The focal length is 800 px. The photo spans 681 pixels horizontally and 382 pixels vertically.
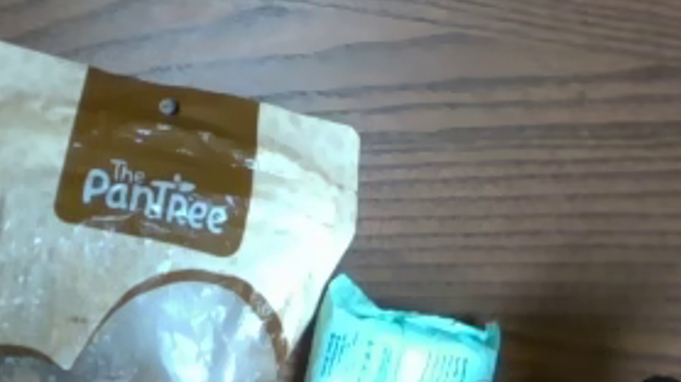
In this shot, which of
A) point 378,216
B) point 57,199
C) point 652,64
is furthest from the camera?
point 652,64

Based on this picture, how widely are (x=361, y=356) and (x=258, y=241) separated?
0.196 ft

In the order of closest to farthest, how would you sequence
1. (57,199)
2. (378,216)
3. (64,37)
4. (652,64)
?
1. (57,199)
2. (64,37)
3. (378,216)
4. (652,64)

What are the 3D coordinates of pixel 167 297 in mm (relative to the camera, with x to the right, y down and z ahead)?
(-62, 38, 282)

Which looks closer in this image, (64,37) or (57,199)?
(57,199)

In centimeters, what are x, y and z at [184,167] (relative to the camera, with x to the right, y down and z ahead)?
(-5.7, -0.8, 28.7)

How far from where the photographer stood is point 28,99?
27.9 cm

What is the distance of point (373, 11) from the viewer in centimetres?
33.4

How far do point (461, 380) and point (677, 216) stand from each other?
13.7 centimetres

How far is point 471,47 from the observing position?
350 millimetres

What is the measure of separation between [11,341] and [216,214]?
0.09m

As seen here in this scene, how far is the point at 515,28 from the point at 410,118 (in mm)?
62

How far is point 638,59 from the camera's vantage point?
37.8 centimetres

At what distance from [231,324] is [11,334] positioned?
0.261 ft

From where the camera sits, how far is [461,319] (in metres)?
0.36

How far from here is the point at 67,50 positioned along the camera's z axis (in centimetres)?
29.3

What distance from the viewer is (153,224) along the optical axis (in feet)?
0.91

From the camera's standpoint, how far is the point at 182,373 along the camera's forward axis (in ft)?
0.94

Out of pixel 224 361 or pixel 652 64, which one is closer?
pixel 224 361

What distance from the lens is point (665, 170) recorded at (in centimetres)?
38.6

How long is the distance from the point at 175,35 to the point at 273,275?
0.332 feet

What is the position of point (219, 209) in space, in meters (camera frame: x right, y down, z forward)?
(-0.045, 0.007, 0.290)

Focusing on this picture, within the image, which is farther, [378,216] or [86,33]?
[378,216]
